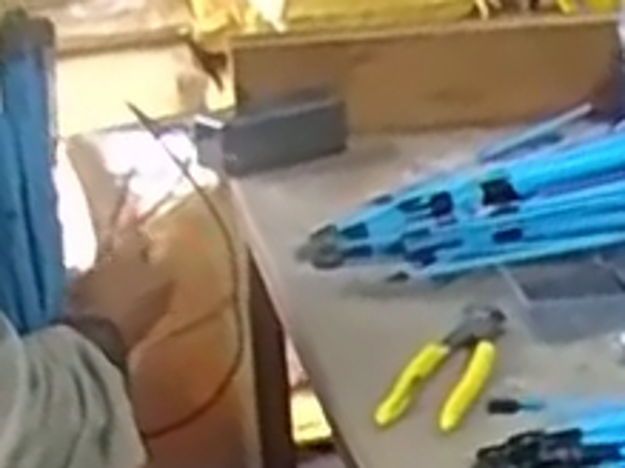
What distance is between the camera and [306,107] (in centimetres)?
145.5

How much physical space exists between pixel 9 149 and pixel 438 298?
285 mm

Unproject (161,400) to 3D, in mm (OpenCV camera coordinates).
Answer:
(-133, 148, 1485)

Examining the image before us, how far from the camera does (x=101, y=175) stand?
1.738 m

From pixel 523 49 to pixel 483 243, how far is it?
38.3 cm

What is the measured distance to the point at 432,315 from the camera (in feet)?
3.484

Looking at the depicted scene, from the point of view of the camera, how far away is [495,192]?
1.138 metres

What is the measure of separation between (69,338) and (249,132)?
0.513 meters

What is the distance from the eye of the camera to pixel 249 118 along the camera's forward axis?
57.20 inches

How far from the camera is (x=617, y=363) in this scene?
0.992 m

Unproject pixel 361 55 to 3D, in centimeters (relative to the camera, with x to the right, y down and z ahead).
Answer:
(4.2, -15.5, 144.1)

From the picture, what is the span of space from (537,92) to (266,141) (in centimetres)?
24.5

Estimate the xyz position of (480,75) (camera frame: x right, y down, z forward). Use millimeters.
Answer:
(149, -141, 1460)

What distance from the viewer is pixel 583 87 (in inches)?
57.94

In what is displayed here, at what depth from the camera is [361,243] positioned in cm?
113.2

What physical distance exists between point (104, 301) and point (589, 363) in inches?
12.79

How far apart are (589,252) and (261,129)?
0.429m

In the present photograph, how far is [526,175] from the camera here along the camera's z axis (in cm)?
113.9
